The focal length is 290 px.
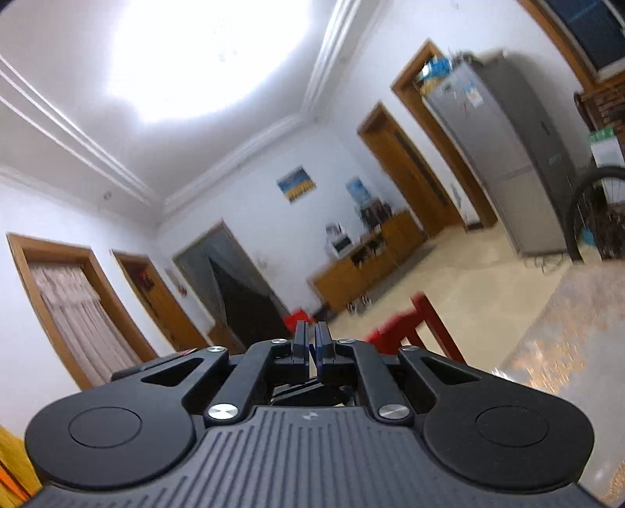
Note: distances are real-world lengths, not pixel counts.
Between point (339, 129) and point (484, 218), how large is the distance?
2.476 m

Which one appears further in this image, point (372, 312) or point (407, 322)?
point (372, 312)

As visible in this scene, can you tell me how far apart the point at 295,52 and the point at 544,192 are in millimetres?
2594

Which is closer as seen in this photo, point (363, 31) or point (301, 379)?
point (301, 379)

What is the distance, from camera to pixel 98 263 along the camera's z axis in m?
2.022

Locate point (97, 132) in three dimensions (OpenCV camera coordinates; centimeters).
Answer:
(-177.4, -102.9, 180.8)

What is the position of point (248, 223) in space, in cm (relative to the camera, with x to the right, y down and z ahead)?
(-87.4, -46.0, 410.9)

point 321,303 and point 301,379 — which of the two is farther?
point 321,303

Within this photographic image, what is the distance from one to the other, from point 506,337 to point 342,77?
3402mm

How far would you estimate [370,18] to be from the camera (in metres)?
2.164

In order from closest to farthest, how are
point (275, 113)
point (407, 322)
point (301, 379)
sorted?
point (301, 379) < point (407, 322) < point (275, 113)

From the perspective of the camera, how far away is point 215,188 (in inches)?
160.87

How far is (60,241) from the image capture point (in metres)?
1.634

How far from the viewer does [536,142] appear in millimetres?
1353

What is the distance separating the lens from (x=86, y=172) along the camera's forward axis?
6.629 feet

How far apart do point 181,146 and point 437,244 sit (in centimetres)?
339.2

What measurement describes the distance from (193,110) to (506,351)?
3.193 m

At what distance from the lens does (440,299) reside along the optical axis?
2.378 m

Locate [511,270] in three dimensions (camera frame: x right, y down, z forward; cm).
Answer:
(155.7, 11.0, 187.6)

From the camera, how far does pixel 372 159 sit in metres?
3.951

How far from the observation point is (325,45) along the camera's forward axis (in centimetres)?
251.1

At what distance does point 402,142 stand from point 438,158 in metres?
0.719

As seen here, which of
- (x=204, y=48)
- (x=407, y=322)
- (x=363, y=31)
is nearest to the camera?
(x=407, y=322)
